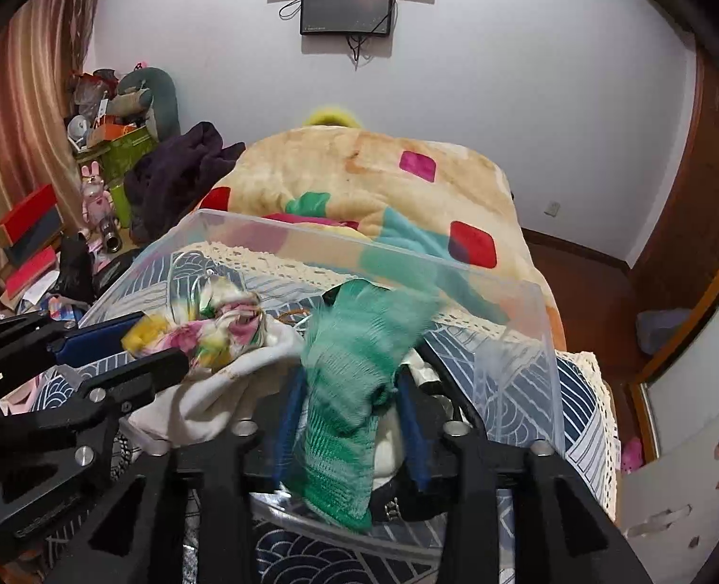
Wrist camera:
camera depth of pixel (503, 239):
0.503 m
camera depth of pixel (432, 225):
0.486 m
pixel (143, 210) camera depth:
0.581 m
